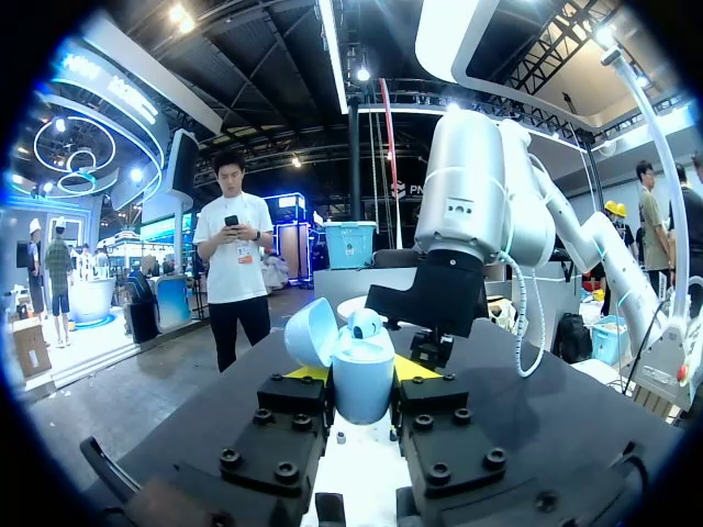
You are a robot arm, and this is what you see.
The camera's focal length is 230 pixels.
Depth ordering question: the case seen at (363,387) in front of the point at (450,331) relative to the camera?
Yes
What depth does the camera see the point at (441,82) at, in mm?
2325 millimeters
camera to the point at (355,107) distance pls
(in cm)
254.8 centimeters
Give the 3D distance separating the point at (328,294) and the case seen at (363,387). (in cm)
130.7 centimeters
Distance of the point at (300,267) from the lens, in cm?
540.8 centimeters
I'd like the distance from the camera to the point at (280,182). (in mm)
6123 millimeters
